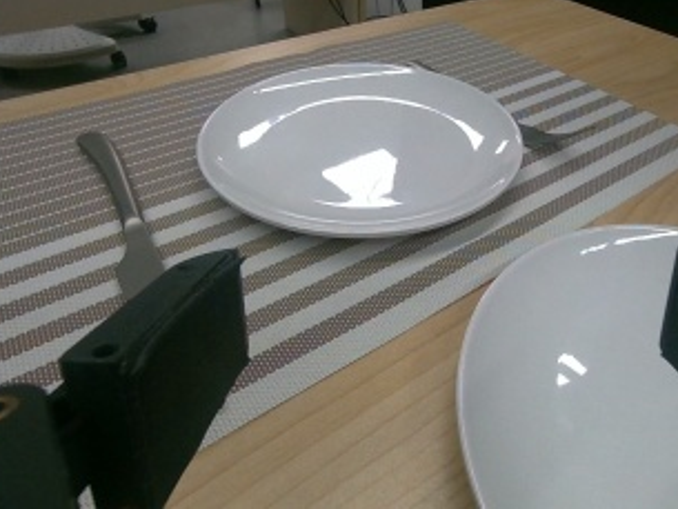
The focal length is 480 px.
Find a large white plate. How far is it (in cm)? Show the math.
Location: (359, 147)
Endpoints: (198, 150), (521, 150)
Span in the image = 521 - 198 = 323 px
Actual span ≈ 19.3 cm
Distance from the camera = focal length · actual span / span in the image = 480 · 19.3 / 323 = 28.7 cm
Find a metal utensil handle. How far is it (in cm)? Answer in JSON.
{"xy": [96, 145], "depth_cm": 30.1}
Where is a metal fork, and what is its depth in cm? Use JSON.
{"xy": [539, 138], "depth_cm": 33.9}
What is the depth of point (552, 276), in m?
0.220
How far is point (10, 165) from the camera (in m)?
0.294
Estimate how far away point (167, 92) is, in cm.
37.2
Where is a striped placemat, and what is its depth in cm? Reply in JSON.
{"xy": [27, 227], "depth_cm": 25.5}
